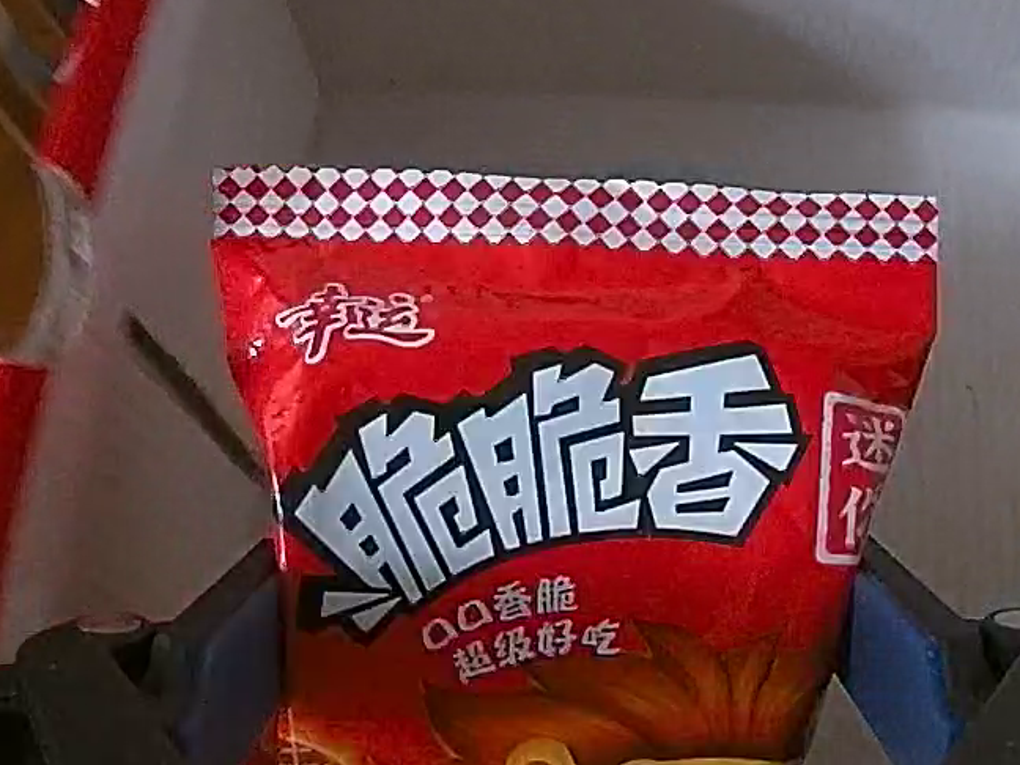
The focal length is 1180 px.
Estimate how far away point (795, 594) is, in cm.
11.8
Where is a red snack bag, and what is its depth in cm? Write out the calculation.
Position in the image: (583, 436)
Opposite edges: (277, 524), (859, 549)
Size in the image = √((859 − 277)² + (549 − 524)²) = 583 px
Physical size ≈ 6.0 cm
Depth = focal length × physical size / size in the image = 1180 × 6.0 / 583 = 12.1 cm
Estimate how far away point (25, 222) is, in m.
1.078
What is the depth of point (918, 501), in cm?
21.9
